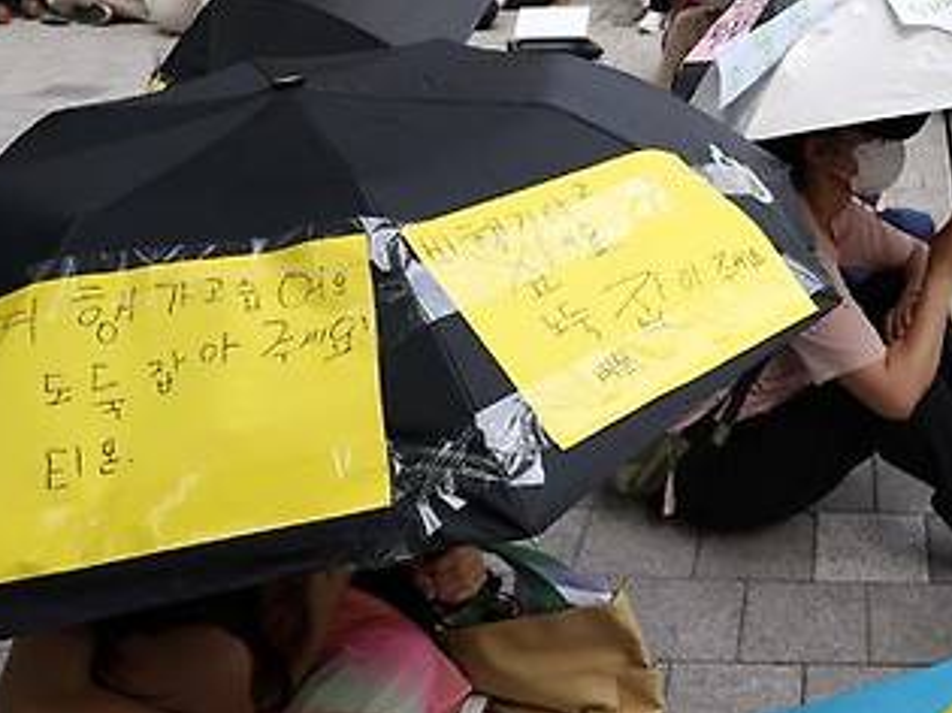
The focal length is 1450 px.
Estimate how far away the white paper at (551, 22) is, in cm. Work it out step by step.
Edge pixels: (513, 23), (591, 21)
Physical span ≈ 24.9 cm
Apparent span = sqrt((591 - 513)^2 + (23 - 21)^2) = 78 px
Distance = focal length * physical span / apparent span = 1450 * 24.9 / 78 = 462.9 cm
